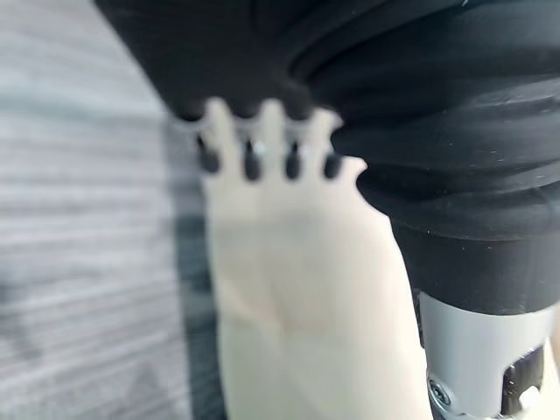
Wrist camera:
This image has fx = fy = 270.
Of the pair the spot at pixel column 528, row 321 and the spot at pixel column 530, row 113, the one farther out is the spot at pixel column 528, row 321.
From the viewpoint of this photo, the spot at pixel column 340, row 44 is 6.1 centimeters away.
Along the camera's viewing axis, the spot at pixel column 231, row 42 is 6.7 centimeters out.
